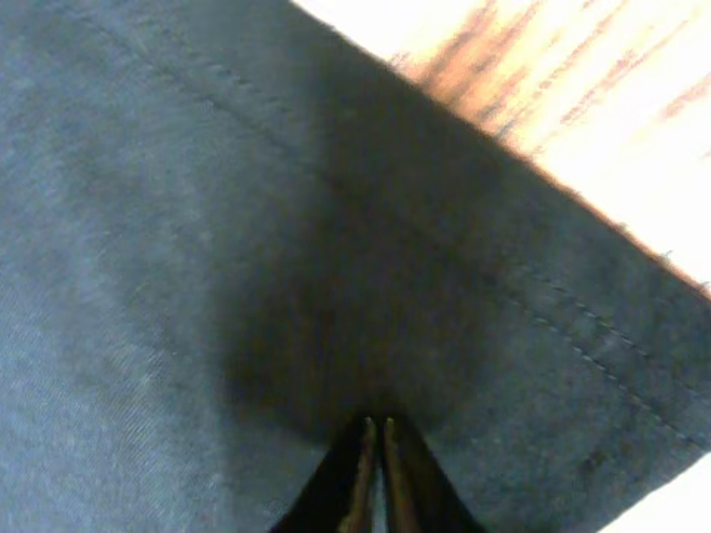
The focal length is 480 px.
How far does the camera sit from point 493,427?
3.58 inches

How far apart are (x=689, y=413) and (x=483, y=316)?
0.042 m

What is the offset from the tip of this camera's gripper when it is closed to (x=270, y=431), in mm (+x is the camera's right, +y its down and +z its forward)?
(-22, -1, 4)

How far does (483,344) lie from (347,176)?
3.8cm

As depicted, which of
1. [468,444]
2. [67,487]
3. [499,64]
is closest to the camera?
[499,64]

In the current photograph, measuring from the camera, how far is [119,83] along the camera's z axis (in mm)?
78

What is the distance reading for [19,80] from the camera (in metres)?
0.080

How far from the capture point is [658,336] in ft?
0.262

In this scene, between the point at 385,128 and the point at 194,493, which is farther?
the point at 194,493

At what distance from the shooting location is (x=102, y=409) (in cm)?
10.3

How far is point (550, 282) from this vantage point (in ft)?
0.260

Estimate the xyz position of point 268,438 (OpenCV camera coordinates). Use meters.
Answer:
(-0.018, 0.036, 0.100)

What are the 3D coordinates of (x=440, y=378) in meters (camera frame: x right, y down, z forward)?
(0.016, 0.021, 0.089)

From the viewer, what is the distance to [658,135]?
0.226 feet

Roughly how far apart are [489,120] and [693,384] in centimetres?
5.9

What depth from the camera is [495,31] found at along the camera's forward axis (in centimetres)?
6.7

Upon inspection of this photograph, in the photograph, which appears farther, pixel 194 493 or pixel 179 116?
pixel 194 493

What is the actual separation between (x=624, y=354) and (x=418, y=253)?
41 millimetres

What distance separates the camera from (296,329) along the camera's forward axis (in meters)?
0.089

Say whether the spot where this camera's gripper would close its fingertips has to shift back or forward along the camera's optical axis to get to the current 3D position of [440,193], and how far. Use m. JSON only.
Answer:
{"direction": "back", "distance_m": 0.018}

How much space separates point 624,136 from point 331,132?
0.044 metres

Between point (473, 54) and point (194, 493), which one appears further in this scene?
point (194, 493)

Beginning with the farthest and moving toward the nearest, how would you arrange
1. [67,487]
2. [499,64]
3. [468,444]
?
1. [67,487]
2. [468,444]
3. [499,64]

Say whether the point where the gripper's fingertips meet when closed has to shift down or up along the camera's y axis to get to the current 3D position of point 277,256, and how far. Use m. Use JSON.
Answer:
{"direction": "up", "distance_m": 0.036}

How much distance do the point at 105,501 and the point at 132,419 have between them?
0.027m

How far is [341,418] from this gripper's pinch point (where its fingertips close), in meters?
0.008

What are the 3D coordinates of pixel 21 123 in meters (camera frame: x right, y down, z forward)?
(-0.056, -0.024, 0.083)
